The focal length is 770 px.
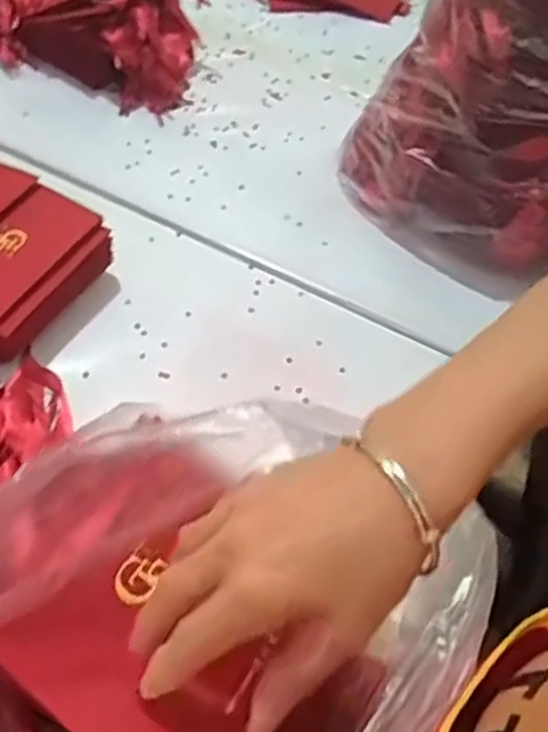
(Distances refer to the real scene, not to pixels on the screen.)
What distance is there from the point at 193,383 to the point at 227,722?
0.329m

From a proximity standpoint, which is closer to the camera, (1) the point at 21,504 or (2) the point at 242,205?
(1) the point at 21,504

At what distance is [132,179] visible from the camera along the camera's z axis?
798 millimetres

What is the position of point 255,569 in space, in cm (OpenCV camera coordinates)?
(-0.7, 7.5, 29.8)

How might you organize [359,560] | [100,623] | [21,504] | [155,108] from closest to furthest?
1. [359,560]
2. [21,504]
3. [100,623]
4. [155,108]

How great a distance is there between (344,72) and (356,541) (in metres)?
0.802

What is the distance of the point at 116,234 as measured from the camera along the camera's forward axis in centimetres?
76.4

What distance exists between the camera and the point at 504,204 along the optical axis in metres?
0.696

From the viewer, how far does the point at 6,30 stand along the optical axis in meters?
0.883

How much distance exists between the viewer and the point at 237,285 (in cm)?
73.9

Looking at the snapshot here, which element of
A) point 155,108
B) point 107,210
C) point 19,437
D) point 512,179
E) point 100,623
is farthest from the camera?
point 155,108

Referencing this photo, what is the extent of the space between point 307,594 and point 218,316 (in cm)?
44.7

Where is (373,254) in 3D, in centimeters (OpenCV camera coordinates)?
(9.9, -11.2, 76.6)

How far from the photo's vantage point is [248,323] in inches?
28.25

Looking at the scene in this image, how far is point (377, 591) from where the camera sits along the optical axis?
0.972ft

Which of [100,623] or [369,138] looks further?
[369,138]

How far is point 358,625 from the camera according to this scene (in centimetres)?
30.0

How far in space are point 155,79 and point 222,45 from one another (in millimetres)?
161

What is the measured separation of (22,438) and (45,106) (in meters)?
0.445

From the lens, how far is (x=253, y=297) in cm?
73.2

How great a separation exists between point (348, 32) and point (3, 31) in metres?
0.455

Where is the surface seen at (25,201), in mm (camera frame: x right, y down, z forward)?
(-226, -149, 674)
